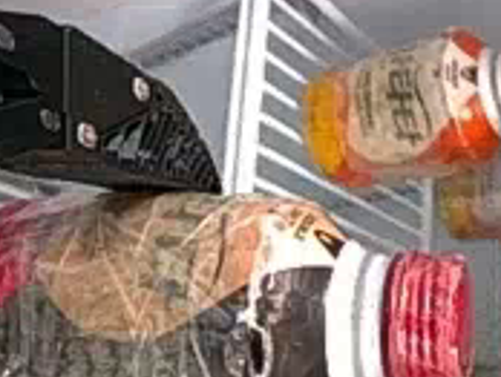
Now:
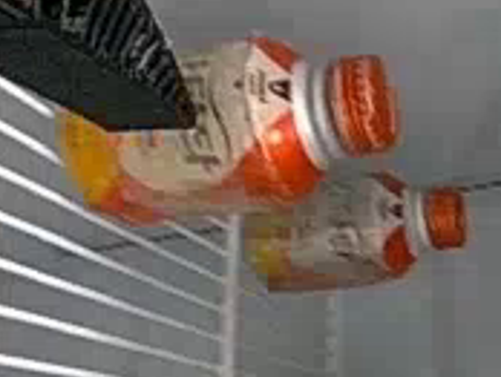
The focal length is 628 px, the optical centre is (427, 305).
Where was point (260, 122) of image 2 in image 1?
[453, 103]
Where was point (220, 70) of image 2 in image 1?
[422, 64]
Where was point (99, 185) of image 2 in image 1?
[332, 159]
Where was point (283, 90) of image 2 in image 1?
[471, 76]
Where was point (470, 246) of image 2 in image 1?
out of view
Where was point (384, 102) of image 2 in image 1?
out of view
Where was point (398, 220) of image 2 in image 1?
out of view
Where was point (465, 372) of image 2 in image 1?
out of view
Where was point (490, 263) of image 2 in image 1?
out of view
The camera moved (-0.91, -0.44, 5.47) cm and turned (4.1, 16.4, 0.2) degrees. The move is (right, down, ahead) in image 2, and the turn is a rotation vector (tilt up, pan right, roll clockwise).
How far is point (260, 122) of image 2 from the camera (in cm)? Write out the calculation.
Match in image 1: (453, 103)
Lens distortion: small
Corrected for the turn = (453, 103) rotated by (-4.1, -16.4, -0.2) degrees = (271, 147)
Parallax in y = 147 - 122 = 25 px
Pixels from centre = 147 - 305 = -158 px
Depth = (focal length * move down - pixels from centre * move ahead) / parallax = (628 * (-0.44) - (-158) * 5.47) / 25 = (-276.32 - (-864.26)) / 25 = 587.94 / 25 = 23.5 cm
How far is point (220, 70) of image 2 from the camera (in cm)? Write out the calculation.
Match in image 1: (422, 64)
Lens distortion: small
Corrected for the turn = (422, 64) rotated by (-4.1, -16.4, -0.2) degrees = (238, 105)
Parallax in y = 105 - 70 = 35 px
Pixels from centre = 105 - 305 = -200 px
Depth = (focal length * move down - pixels from centre * move ahead) / parallax = (628 * (-0.44) - (-200) * 5.47) / 35 = (-276.32 - (-1094)) / 35 = 817.68 / 35 = 23.4 cm
